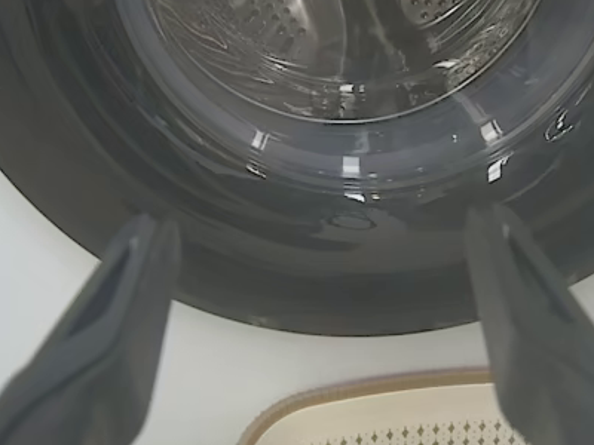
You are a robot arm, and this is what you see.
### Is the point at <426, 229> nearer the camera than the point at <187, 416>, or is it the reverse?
the point at <426, 229>

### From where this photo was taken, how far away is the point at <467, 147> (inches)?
19 in

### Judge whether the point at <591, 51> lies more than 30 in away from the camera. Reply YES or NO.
NO

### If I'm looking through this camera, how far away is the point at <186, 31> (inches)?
17 in

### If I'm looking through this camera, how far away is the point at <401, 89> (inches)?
19 in

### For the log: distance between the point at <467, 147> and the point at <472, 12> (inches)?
3 in

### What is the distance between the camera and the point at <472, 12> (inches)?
18 in

